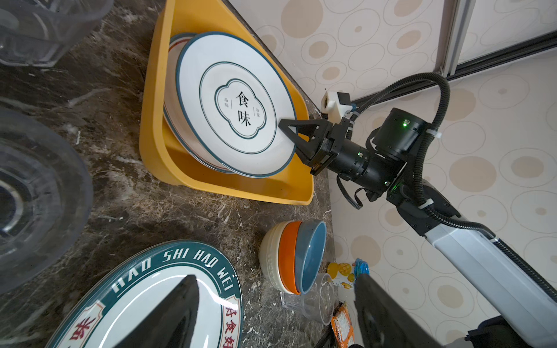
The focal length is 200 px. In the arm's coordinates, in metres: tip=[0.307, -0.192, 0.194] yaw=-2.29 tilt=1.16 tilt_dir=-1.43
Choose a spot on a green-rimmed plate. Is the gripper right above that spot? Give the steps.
Green-rimmed plate: at (119, 302)
Going straight down, the gripper lands at: (128, 265)
Gap right in the image ≈ 0.004 m
Gap up in the image ≈ -0.030 m
Image right, in the arm's axes = (cos(yaw), sin(yaw)) = (cos(-2.29), sin(-2.29)) = (-0.659, -0.752)
Image up, in the arm's axes = (-sin(yaw), cos(yaw)) = (0.752, -0.659)
Move = gap right × image right + gap up × image up = 0.004 × (-0.659, -0.752) + (-0.030) × (0.752, -0.659) = (-0.025, 0.017) m
New position = tip + move = (0.307, -0.192) + (-0.025, 0.017) = (0.282, -0.175) m
Length of the move = √((-0.025)² + 0.017²) = 0.030 m
Lined up (within 0.02 m)? 0.030 ≥ 0.02, so no
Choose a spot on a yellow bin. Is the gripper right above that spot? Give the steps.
Yellow bin: at (186, 16)
Going straight down, the gripper lands at: (128, 265)
Gap right in the image ≈ 0.009 m
Gap up in the image ≈ 0.291 m
Image right, in the arm's axes = (cos(yaw), sin(yaw)) = (cos(-2.29), sin(-2.29)) = (-0.659, -0.752)
Image up, in the arm's axes = (-sin(yaw), cos(yaw)) = (0.752, -0.659)
Move = gap right × image right + gap up × image up = 0.009 × (-0.659, -0.752) + 0.291 × (0.752, -0.659) = (0.213, -0.199) m
New position = tip + move = (0.307, -0.192) + (0.213, -0.199) = (0.520, -0.391) m
Length of the move = √(0.213² + (-0.199)²) = 0.291 m
Lined up (within 0.02 m)? 0.291 ≥ 0.02, so no
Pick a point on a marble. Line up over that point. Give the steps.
Marble: at (82, 97)
Going straight down, the gripper lands at: (128, 265)
Gap right in the image ≈ -0.056 m
Gap up in the image ≈ 0.145 m
Image right, in the arm's axes = (cos(yaw), sin(yaw)) = (cos(-2.29), sin(-2.29)) = (-0.659, -0.752)
Image up, in the arm's axes = (-sin(yaw), cos(yaw)) = (0.752, -0.659)
Move = gap right × image right + gap up × image up = -0.056 × (-0.659, -0.752) + 0.145 × (0.752, -0.659) = (0.146, -0.053) m
New position = tip + move = (0.307, -0.192) + (0.146, -0.053) = (0.453, -0.245) m
Length of the move = √(0.146² + (-0.053)²) = 0.155 m
Lined up already (within 0.02 m)? 0.155 ≥ 0.02, so no
